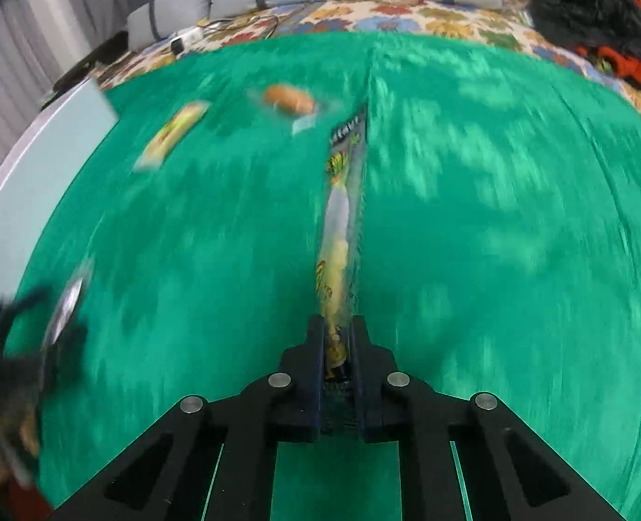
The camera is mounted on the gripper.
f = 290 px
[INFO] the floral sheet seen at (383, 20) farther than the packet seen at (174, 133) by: 30.3 centimeters.
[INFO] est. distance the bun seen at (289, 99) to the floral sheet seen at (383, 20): 61.9 centimeters.
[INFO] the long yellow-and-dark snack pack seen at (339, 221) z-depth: 12.6 centimeters.
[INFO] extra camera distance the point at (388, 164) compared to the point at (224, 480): 15.1 centimeters.
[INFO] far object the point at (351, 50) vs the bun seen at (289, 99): The point at (351, 50).
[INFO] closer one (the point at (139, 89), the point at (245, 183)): The point at (245, 183).
